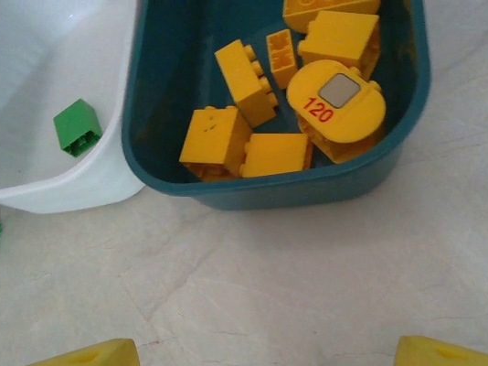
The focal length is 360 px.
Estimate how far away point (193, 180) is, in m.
0.249
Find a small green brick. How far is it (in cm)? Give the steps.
Position in the image: (78, 127)
Opposite edges: (60, 141), (95, 115)
Size in pixels = sqrt((95 - 60)**2 + (141 - 115)**2) = 44 px
Actual size ~ 3.6 cm
Depth = focal length * actual size / size in pixels = 360 * 3.6 / 44 = 29.5 cm
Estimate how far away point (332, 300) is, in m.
0.204
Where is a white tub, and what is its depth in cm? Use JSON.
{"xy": [43, 55], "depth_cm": 34.9}
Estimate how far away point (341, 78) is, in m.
0.205
